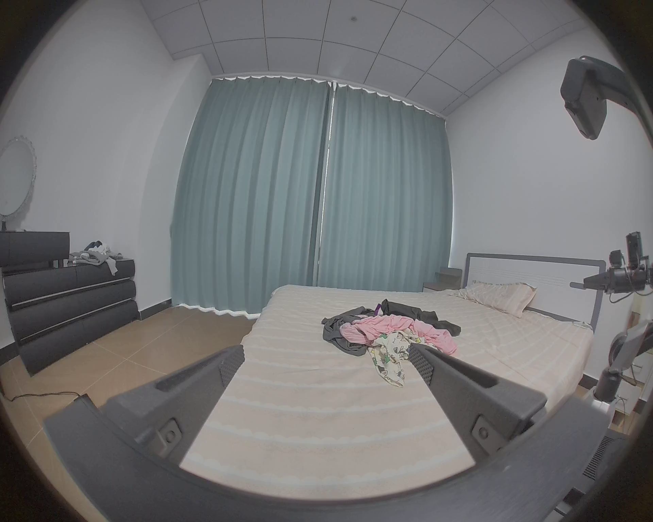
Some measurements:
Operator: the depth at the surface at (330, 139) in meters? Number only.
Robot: 1.67
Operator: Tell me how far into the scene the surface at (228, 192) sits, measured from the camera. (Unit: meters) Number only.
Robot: 1.58
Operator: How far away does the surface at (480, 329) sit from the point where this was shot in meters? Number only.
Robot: 0.67
